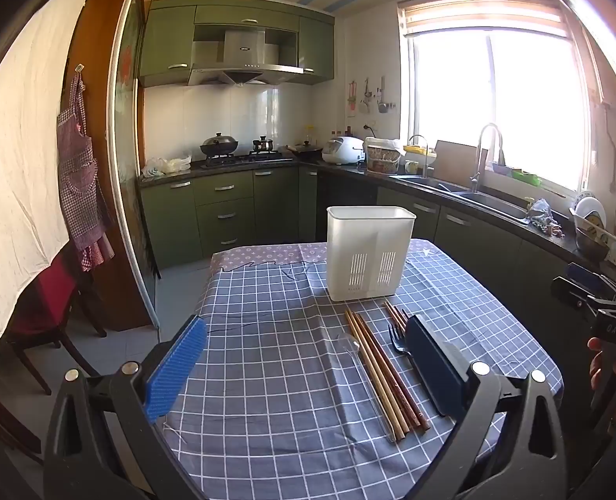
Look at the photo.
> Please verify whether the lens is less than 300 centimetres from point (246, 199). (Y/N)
Y.
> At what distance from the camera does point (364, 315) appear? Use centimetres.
Approximately 38.7 centimetres.
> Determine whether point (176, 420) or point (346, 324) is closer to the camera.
Point (176, 420).
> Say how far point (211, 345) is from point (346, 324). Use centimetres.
Approximately 21.2 centimetres.
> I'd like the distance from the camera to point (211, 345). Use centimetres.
Approximately 31.6 centimetres.
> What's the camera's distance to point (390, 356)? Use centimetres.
Approximately 30.5 centimetres.
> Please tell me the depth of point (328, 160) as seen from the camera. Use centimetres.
Approximately 167.5 centimetres.
